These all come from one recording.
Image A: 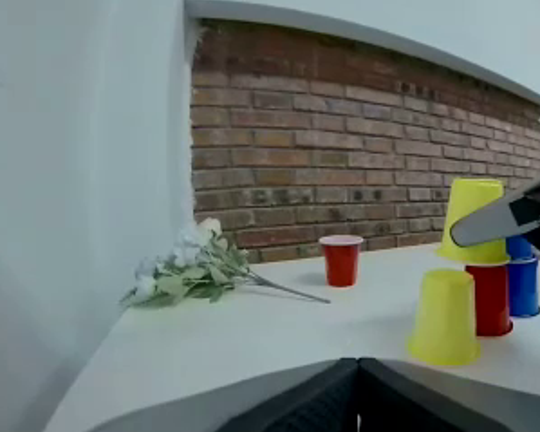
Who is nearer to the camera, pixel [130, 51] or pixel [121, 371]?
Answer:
Pixel [121, 371]
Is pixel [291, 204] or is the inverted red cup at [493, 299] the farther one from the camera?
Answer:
Pixel [291, 204]
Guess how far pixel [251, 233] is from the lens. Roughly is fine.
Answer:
822 mm
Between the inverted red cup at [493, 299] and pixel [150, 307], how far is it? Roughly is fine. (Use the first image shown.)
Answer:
450 mm
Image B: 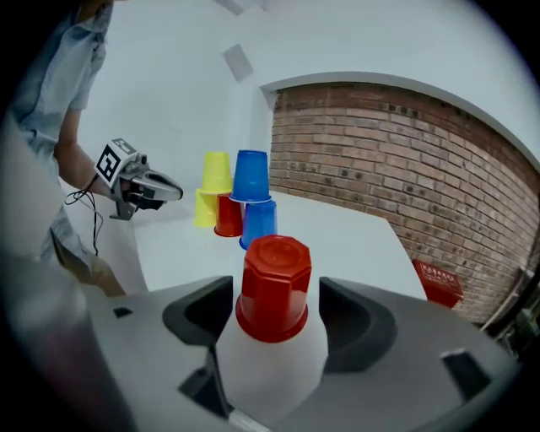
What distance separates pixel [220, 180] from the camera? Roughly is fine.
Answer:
225 mm
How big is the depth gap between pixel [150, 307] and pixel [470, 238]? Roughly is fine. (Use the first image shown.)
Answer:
224 mm
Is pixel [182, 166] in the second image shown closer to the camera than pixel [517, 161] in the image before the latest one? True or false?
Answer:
True
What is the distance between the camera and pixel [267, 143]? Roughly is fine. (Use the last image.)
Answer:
821 mm
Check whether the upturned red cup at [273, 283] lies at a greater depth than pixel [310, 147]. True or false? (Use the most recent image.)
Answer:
False
